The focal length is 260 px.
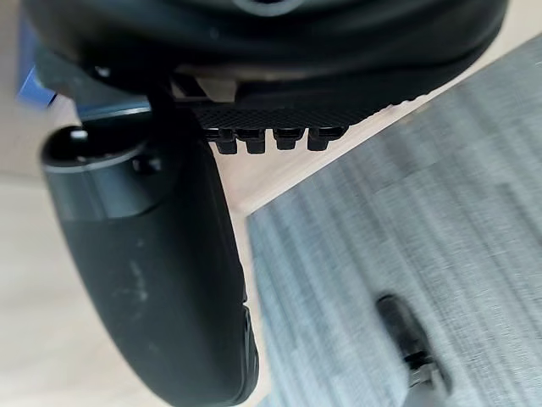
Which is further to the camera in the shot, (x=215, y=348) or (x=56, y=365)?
(x=56, y=365)

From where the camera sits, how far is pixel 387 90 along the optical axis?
63mm

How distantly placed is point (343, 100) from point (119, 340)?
8.2 centimetres

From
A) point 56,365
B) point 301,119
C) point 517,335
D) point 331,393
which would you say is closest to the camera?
point 301,119

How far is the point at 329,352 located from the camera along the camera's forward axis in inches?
23.09

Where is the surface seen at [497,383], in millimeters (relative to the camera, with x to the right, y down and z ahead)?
(387, 309, 434)

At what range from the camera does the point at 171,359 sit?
65mm

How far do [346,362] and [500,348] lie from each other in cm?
28.3

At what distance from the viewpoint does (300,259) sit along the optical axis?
647 millimetres

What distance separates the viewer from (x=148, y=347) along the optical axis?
6.3cm

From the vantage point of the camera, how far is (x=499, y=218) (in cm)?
46.0

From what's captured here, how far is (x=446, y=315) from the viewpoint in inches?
19.07

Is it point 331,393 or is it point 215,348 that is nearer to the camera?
point 215,348

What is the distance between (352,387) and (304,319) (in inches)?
6.59

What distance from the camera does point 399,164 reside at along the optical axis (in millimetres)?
555

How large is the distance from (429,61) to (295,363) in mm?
702

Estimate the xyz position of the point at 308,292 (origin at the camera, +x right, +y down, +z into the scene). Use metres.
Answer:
(0.082, 0.210, 0.625)

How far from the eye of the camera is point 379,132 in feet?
1.91

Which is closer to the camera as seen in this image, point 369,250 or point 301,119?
point 301,119

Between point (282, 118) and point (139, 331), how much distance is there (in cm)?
6.8

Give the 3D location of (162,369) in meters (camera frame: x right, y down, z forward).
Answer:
(-0.029, 0.042, 0.066)

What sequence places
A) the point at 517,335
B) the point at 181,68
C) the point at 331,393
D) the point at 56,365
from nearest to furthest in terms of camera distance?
the point at 181,68
the point at 56,365
the point at 517,335
the point at 331,393

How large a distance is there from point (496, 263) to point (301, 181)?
0.42 meters
